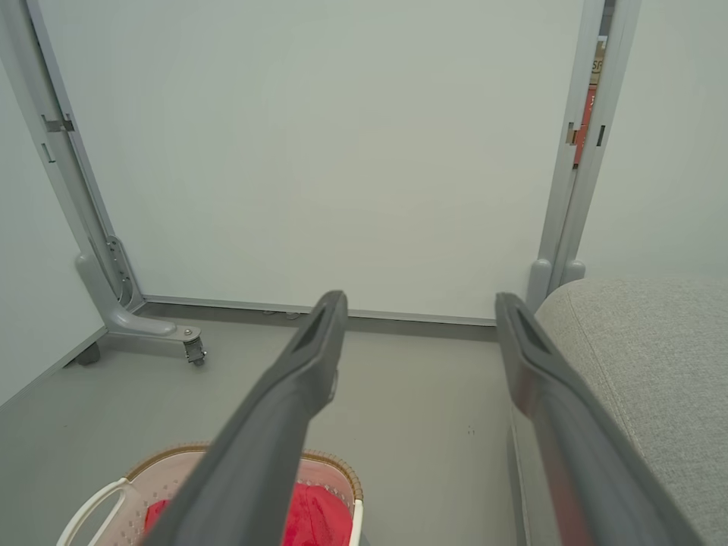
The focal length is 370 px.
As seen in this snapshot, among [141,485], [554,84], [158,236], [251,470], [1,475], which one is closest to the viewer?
[251,470]

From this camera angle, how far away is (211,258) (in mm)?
904

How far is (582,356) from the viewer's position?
364 millimetres

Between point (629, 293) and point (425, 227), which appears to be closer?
point (629, 293)

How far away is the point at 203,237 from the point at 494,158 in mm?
651

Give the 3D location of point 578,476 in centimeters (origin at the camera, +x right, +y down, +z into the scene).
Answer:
(3.5, 3.3, 5.6)

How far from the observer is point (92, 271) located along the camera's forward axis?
0.816 m

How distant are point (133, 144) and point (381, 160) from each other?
0.516m

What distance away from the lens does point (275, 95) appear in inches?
27.66

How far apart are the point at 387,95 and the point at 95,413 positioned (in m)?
0.831

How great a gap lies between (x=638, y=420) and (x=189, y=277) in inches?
36.63

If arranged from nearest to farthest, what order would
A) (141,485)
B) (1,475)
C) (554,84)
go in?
(141,485) → (554,84) → (1,475)

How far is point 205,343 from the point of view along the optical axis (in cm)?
94.1

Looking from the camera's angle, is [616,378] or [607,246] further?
[607,246]

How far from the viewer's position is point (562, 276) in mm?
736

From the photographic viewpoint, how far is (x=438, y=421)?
26.92 inches

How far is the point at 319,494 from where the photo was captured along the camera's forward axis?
17.57 inches

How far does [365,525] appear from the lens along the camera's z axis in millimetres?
537

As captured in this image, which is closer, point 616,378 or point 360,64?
point 616,378

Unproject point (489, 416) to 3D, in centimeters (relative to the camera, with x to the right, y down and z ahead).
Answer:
(23.9, 27.4, 68.2)

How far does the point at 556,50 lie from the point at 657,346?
50.2cm

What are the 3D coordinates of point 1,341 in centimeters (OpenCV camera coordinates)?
(-61.6, 11.7, 67.5)

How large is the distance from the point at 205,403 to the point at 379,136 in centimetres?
62.4
